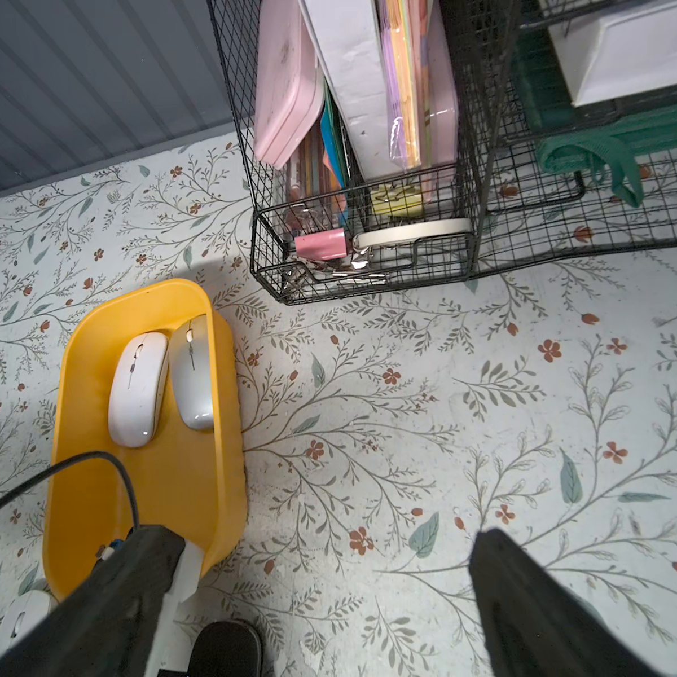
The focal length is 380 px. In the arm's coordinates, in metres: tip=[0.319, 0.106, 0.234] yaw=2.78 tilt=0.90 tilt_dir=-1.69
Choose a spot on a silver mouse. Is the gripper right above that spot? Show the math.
Silver mouse: pixel (190, 342)
Where the gripper would land: (407, 518)
Gap right in the image ≈ -0.197 m
Gap up in the image ≈ 0.146 m
Image right, in the arm's axes = (cos(yaw), sin(yaw)) = (cos(2.78), sin(2.78)) = (-0.935, 0.354)
Image up, in the arm's axes = (-sin(yaw), cos(yaw)) = (-0.354, -0.935)
Move = gap right * image right + gap up * image up = -0.197 * (-0.935, 0.354) + 0.146 * (-0.354, -0.935) = (0.133, -0.206) m
Goal = tip + move = (0.319, 0.106) + (0.133, -0.206) = (0.452, -0.100) m
Distance to move = sqrt(0.133^2 + (-0.206)^2) = 0.245 m
Lined up (within 0.02 m)? 0.245 >= 0.02, so no
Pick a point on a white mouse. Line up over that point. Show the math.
White mouse: pixel (141, 368)
Where the gripper would land: (407, 518)
Gap right in the image ≈ -0.250 m
Gap up in the image ≈ 0.124 m
Image right, in the arm's axes = (cos(yaw), sin(yaw)) = (cos(2.78), sin(2.78)) = (-0.935, 0.354)
Image up, in the arm's axes = (-sin(yaw), cos(yaw)) = (-0.354, -0.935)
Move = gap right * image right + gap up * image up = -0.250 * (-0.935, 0.354) + 0.124 * (-0.354, -0.935) = (0.190, -0.204) m
Goal = tip + move = (0.319, 0.106) + (0.190, -0.204) = (0.509, -0.098) m
Distance to move = sqrt(0.190^2 + (-0.204)^2) = 0.279 m
Lined up before moving (within 0.02 m)? 0.279 >= 0.02, so no
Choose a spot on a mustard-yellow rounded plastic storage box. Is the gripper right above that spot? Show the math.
Mustard-yellow rounded plastic storage box: pixel (187, 473)
Where the gripper would land: (407, 518)
Gap right in the image ≈ -0.207 m
Gap up in the image ≈ 0.032 m
Image right, in the arm's axes = (cos(yaw), sin(yaw)) = (cos(2.78), sin(2.78)) = (-0.935, 0.354)
Image up, in the arm's axes = (-sin(yaw), cos(yaw)) = (-0.354, -0.935)
Move = gap right * image right + gap up * image up = -0.207 * (-0.935, 0.354) + 0.032 * (-0.354, -0.935) = (0.182, -0.103) m
Goal = tip + move = (0.319, 0.106) + (0.182, -0.103) = (0.501, 0.003) m
Distance to move = sqrt(0.182^2 + (-0.103)^2) = 0.209 m
Lined up (within 0.02 m)? 0.209 >= 0.02, so no
